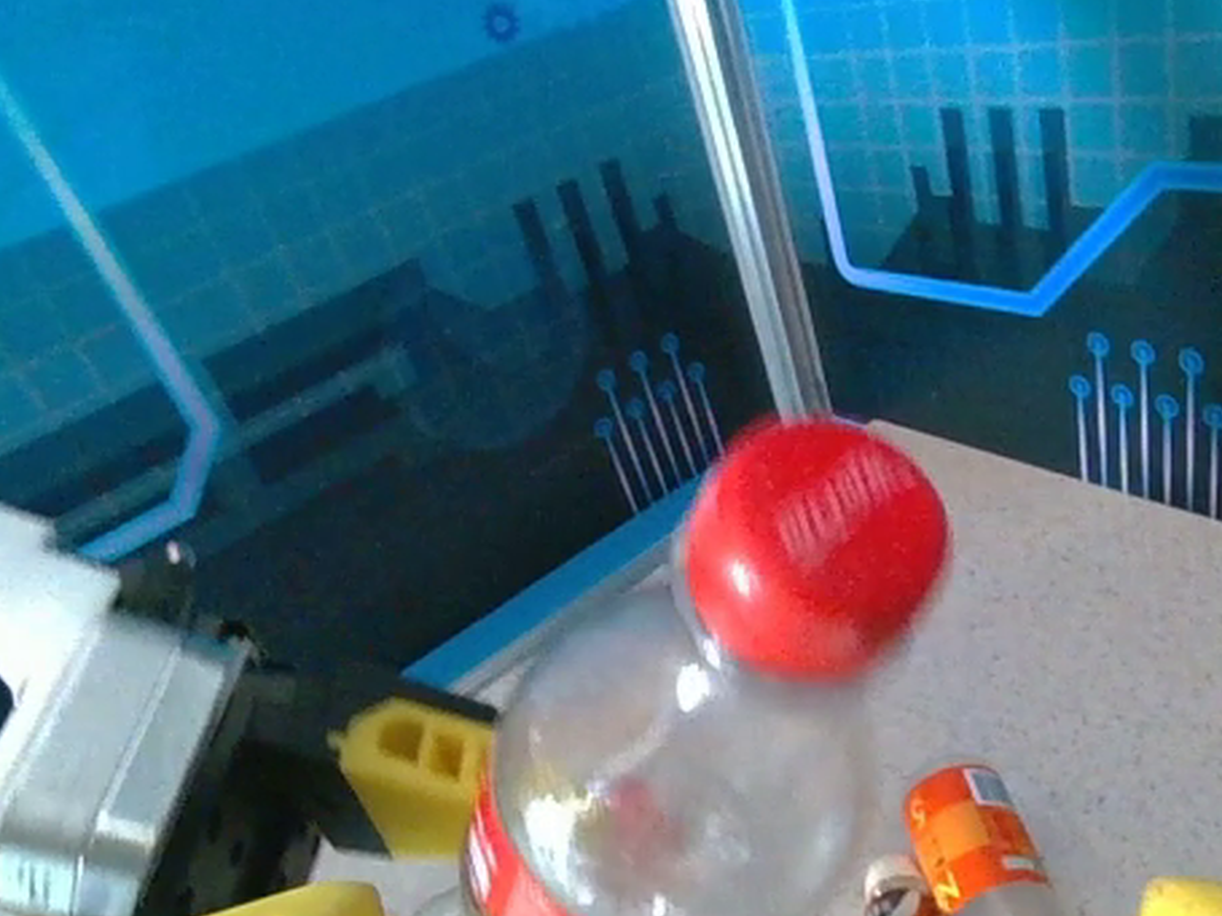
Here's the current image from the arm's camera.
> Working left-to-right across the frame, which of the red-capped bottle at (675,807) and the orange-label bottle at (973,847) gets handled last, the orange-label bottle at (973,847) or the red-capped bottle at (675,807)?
The orange-label bottle
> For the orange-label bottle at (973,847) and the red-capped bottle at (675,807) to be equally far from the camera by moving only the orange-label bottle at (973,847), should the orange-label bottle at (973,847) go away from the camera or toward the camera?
Toward the camera
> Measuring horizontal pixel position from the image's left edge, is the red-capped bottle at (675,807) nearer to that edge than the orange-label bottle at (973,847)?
Yes
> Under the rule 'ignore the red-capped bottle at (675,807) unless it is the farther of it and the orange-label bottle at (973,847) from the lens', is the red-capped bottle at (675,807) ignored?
Yes
